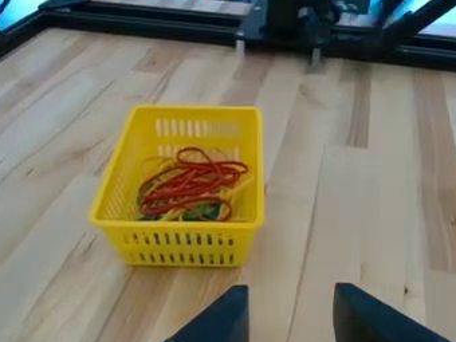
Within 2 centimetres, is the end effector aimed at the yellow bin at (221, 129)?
No.

